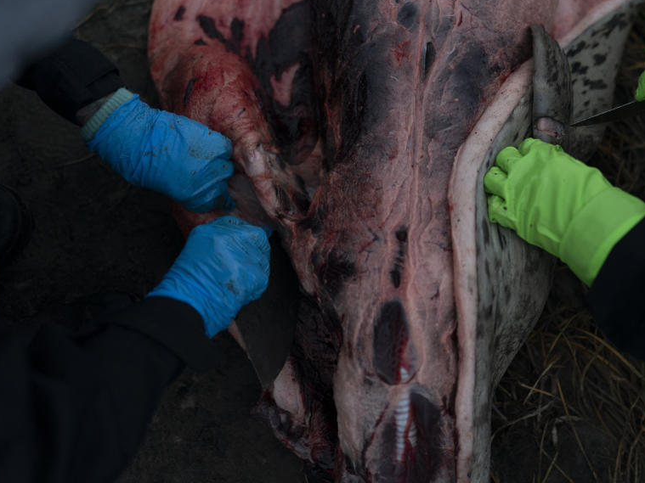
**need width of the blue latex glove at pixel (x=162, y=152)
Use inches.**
3.9 in

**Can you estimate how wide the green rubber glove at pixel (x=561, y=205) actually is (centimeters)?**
My estimate is 9.8 cm.

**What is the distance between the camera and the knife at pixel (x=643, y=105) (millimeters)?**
Maybe 888 mm.

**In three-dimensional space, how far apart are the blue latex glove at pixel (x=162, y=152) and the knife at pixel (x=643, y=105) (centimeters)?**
~58.4 cm

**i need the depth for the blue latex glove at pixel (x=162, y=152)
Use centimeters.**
Close to 92.9 cm.

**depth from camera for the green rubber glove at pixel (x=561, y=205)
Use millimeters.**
It's about 783 mm away.

